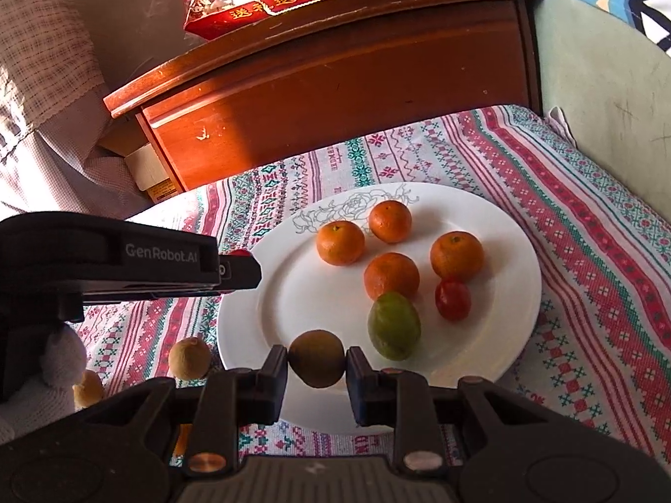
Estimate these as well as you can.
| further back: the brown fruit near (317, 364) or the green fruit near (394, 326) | the green fruit |
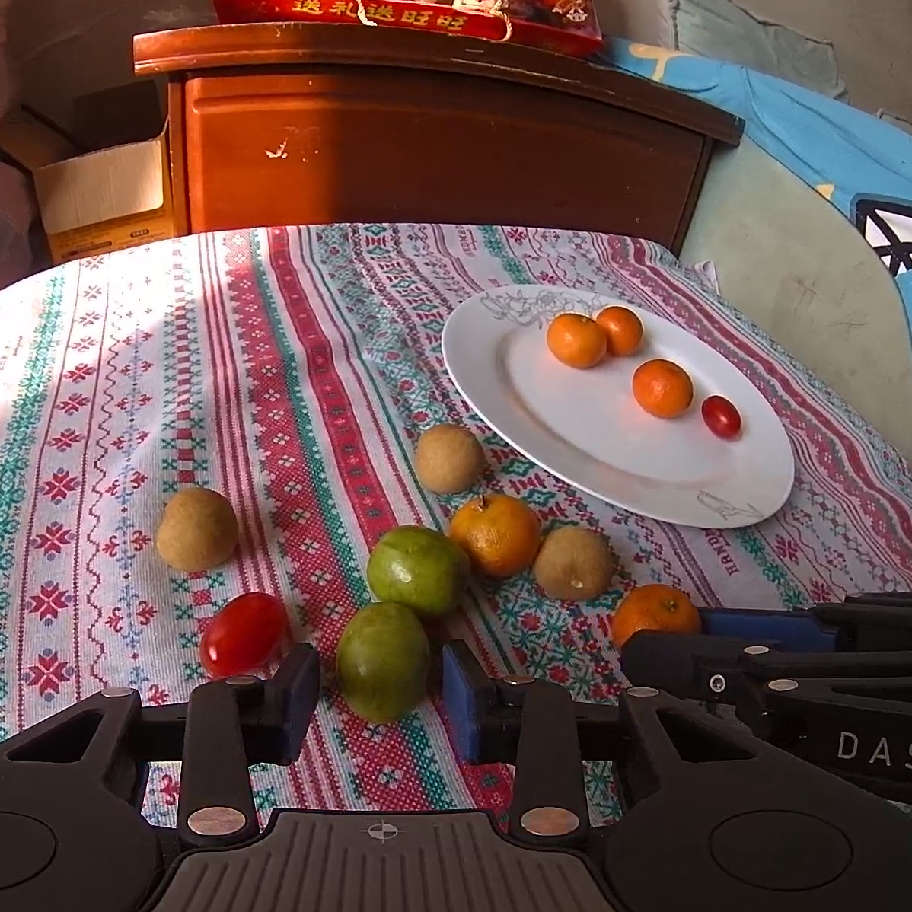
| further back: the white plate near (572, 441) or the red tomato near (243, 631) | the white plate |
